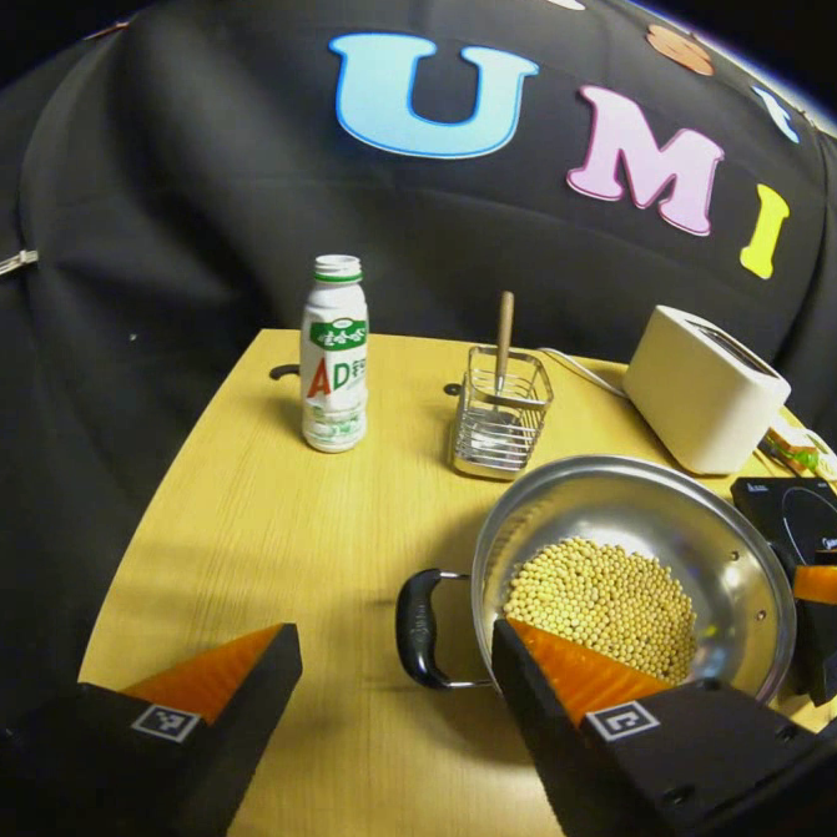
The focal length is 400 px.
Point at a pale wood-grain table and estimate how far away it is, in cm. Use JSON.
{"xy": [246, 538], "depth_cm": 29.0}
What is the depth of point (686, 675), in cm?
19.3
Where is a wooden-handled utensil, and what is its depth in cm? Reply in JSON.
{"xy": [504, 339], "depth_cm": 38.0}
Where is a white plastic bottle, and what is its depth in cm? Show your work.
Pixel: (334, 356)
Opposite edges: (301, 353), (367, 354)
Size in pixels = √((367 - 301)² + (354 - 353)²) = 66 px
Actual size ≈ 5.6 cm
Distance = focal length · actual size / size in pixels = 400 · 5.6 / 66 = 33.9 cm
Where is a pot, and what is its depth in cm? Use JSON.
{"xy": [720, 553], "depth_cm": 24.5}
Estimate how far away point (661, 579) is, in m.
0.264
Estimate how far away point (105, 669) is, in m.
0.175
